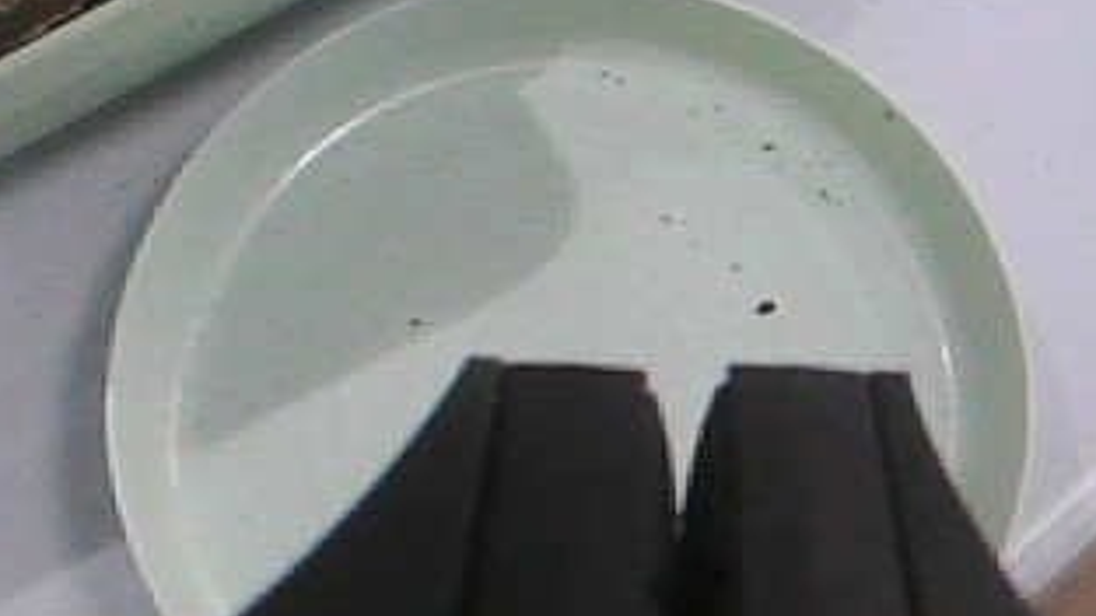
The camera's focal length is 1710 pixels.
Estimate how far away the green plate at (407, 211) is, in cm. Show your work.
Actual size ~ 18.3 cm
Opposite edges: (114, 340), (991, 239)
Size in pixels = sqrt((991 - 114)**2 + (340 - 239)**2) = 883 px
Distance = focal length * actual size / size in pixels = 1710 * 18.3 / 883 = 35.4 cm
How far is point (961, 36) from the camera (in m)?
0.42
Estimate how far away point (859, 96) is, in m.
0.39
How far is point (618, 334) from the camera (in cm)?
36.8
